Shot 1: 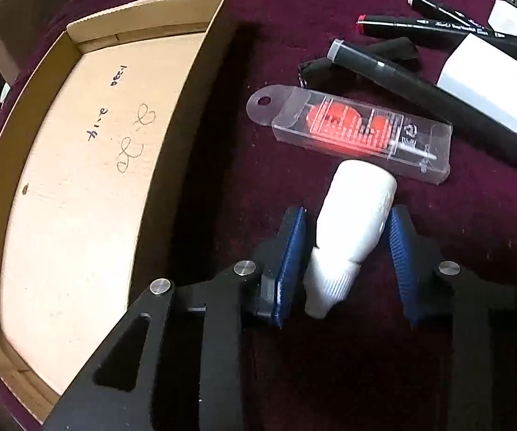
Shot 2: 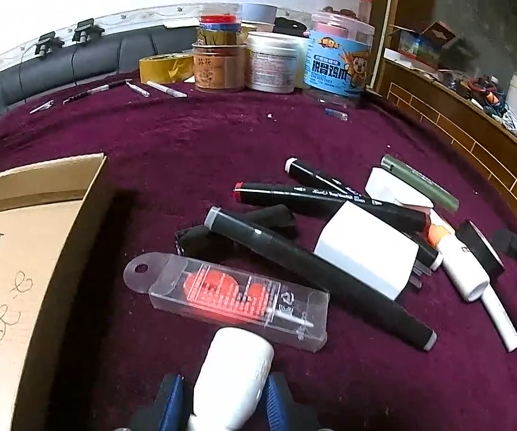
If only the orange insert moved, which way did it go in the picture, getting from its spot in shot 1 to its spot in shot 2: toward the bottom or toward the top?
toward the bottom
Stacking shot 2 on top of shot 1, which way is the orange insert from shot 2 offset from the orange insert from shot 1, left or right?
left
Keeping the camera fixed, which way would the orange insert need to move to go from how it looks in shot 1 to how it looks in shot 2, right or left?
left
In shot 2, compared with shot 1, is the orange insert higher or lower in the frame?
lower
